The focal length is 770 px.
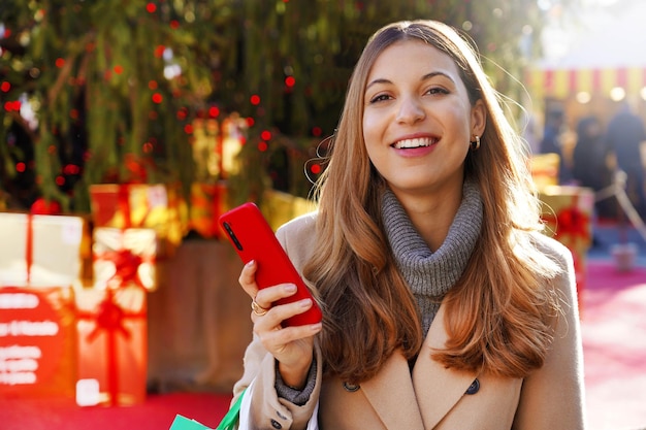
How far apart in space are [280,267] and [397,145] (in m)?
0.47

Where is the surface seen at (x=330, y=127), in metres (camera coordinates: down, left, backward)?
(-0.58, -0.05, -5.10)

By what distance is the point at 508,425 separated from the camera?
6.03ft

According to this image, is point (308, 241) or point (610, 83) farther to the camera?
point (610, 83)

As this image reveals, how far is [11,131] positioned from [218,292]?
1707 mm

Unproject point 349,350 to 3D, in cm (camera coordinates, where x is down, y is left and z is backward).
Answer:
(32, -6, -182)

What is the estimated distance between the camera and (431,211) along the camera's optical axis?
1.96 meters

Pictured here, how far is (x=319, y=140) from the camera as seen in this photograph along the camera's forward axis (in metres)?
4.62

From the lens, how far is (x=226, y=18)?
4.58 metres

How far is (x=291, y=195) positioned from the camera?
180 inches

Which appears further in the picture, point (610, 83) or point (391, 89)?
point (610, 83)

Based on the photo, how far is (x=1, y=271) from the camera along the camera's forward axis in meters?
4.41

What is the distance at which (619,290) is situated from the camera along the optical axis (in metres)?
7.83

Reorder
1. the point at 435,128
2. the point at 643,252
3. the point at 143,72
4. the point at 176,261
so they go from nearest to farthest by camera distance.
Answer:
the point at 435,128 → the point at 143,72 → the point at 176,261 → the point at 643,252

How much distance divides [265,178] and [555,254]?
256 centimetres

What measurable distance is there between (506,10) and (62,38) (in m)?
2.51

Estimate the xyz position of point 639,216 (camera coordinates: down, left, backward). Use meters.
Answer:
(0.02, -5.12, -12.51)

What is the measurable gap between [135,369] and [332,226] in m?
2.85

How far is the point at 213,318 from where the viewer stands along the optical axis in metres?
4.79

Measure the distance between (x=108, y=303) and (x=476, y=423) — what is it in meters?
3.05

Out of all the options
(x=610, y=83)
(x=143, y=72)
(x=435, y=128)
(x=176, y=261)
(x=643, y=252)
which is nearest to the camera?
(x=435, y=128)

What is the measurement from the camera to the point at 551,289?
193 cm

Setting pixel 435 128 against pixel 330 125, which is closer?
pixel 435 128
